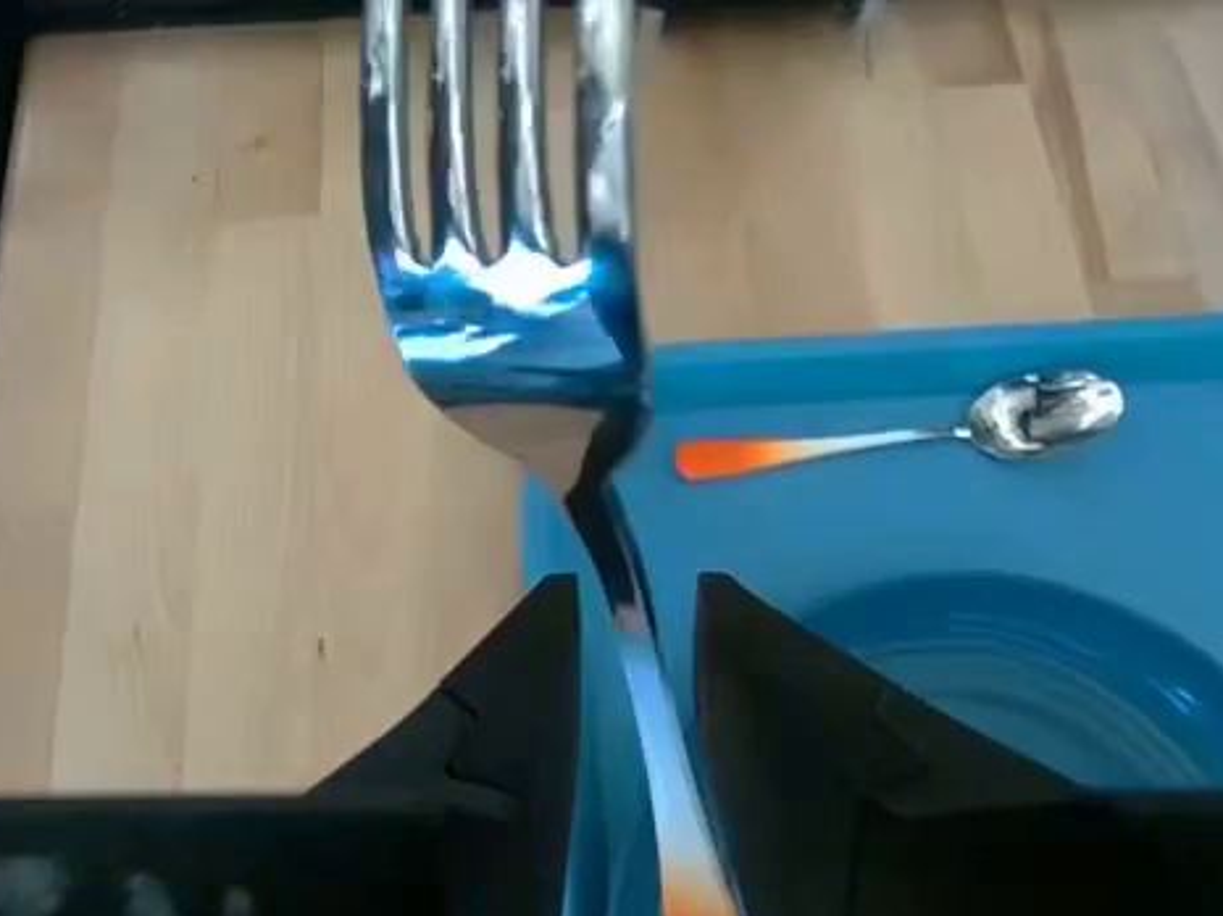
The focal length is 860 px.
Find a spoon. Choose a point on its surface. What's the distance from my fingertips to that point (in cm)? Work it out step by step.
Where the fingertips would meet: at (649, 621), depth ≈ 10.9 cm
Spoon: at (1034, 411), depth ≈ 32.1 cm
Ahead = object depth − fingertip depth = 32.1 − 10.9 = 21.2 cm
Right of the fingertips ≈ 16.6 cm
Down from the fingertips ≈ -4.2 cm
Distance = √(ahead² + right² + down²) = √(21.2² + 16.6² + (-4.2)²) = 27.3 cm
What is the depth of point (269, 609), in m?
0.322
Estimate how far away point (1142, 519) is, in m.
0.326
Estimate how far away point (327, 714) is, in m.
0.309
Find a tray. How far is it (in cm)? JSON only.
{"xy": [1216, 527], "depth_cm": 32.4}
